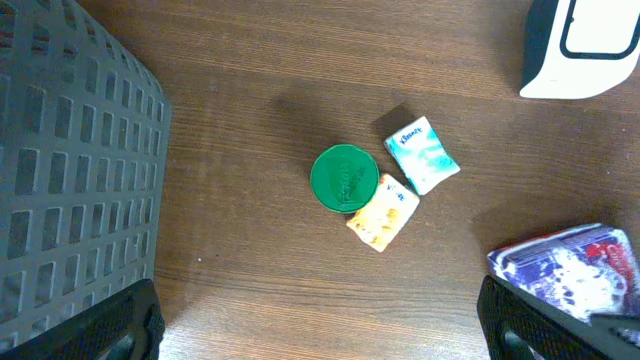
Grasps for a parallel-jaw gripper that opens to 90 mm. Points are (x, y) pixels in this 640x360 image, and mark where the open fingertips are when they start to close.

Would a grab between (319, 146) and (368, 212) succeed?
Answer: Yes

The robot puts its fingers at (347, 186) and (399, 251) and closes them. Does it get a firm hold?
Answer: No

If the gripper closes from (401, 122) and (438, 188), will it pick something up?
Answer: Yes

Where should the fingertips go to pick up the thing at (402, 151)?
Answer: [[406, 120], [434, 191]]

